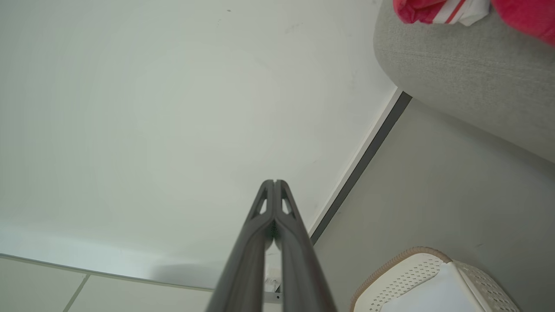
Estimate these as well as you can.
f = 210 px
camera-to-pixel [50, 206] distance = 79 cm.
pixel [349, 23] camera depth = 54 cm.
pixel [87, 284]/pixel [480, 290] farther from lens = Pixel [87, 284].
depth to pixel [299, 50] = 57 cm.
